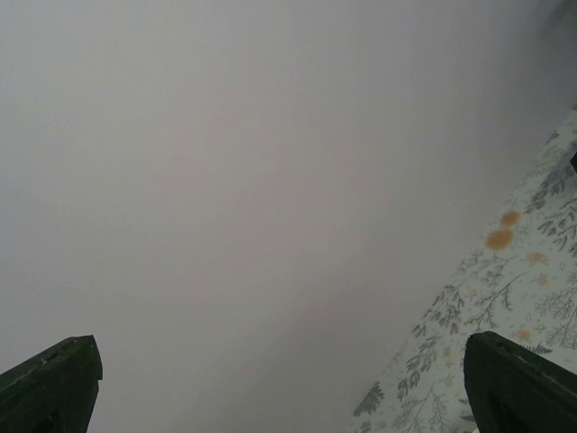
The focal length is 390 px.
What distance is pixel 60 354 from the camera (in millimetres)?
79

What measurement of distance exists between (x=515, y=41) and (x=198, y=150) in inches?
20.21

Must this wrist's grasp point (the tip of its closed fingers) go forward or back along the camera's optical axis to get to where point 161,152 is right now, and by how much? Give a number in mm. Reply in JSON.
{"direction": "forward", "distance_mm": 316}

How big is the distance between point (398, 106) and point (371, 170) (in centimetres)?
9.2

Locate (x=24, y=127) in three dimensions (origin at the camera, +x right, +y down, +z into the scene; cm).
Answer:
(-25.0, -8.4, 35.5)

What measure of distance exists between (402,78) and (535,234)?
0.288 metres

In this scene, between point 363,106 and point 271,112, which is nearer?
point 271,112

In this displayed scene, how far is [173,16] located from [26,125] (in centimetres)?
18.1

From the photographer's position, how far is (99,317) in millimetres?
410

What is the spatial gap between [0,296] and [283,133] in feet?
1.127

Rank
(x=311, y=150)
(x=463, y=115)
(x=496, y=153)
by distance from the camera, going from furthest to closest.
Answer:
1. (x=496, y=153)
2. (x=463, y=115)
3. (x=311, y=150)

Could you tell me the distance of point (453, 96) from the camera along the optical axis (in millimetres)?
567

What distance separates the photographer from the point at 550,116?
0.658 m

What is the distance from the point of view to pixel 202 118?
16.65 inches

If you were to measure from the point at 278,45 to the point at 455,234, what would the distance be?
1.264 ft

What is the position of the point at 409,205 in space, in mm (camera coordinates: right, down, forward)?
(172, -16, 564)

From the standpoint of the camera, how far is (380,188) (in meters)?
0.538

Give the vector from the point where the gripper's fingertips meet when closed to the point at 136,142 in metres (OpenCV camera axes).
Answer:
(-0.156, -0.111, 0.303)

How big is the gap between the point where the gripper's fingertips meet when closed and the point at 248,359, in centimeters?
42.7

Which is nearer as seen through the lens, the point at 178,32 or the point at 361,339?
the point at 178,32

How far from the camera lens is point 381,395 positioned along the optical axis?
1.839ft

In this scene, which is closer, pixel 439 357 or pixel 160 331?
pixel 160 331

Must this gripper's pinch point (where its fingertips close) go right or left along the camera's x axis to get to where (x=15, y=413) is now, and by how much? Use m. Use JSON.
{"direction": "left", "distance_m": 0.045}

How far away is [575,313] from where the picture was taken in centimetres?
45.6

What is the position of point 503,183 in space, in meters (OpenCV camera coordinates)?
(0.343, -0.053, 0.636)

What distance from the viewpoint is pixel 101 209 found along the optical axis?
394 millimetres

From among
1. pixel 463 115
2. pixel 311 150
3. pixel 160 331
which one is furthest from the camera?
pixel 463 115
